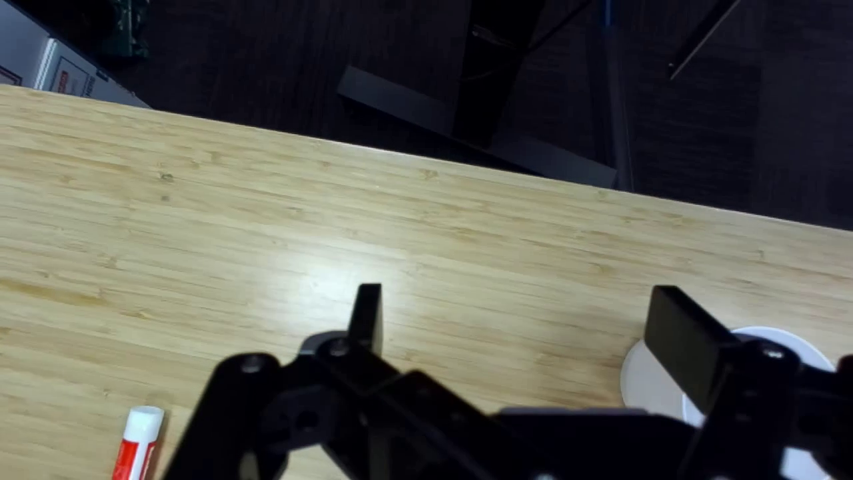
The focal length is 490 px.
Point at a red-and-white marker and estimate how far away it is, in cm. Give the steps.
Position in the image: (137, 440)
Endpoints: (122, 439), (154, 448)
Size in pixels = √((154 - 122)² + (448 - 439)²) = 33 px
Physical size ≈ 1.9 cm
Depth = focal length · physical size / size in pixels = 490 · 1.9 / 33 = 28.2 cm
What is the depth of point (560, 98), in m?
1.109
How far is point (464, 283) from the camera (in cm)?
31.1
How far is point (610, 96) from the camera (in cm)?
109.0
